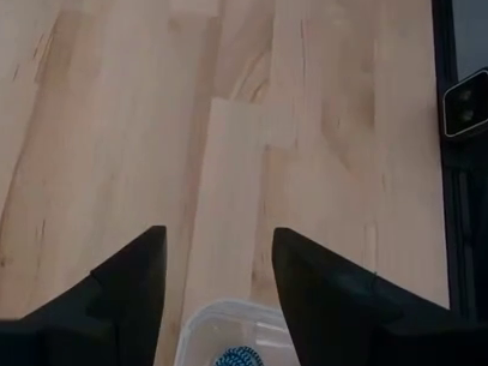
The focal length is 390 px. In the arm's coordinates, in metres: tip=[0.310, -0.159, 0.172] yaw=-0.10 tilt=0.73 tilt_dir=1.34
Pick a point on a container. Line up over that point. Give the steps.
Container: pixel (193, 334)
Where the gripper would land: (175, 299)
Error right in the image ~ 0.012 m
Error up in the image ~ -0.023 m
Image right, in the arm's axes = (cos(yaw), sin(yaw)) = (cos(-0.10), sin(-0.10)) = (0.995, -0.100)
Image up, in the arm's axes = (-sin(yaw), cos(yaw)) = (0.100, 0.995)
Move = error right * image right + error up * image up = 0.012 * (0.995, -0.100) + (-0.023) * (0.100, 0.995) = (0.010, -0.024) m
Goal = tip + move = (0.310, -0.159) + (0.010, -0.024) = (0.320, -0.183) m
Length of the move = sqrt(0.010**2 + (-0.024)**2) = 0.026 m
Lined up before moving (within 0.02 m)? 0.026 >= 0.02, so no
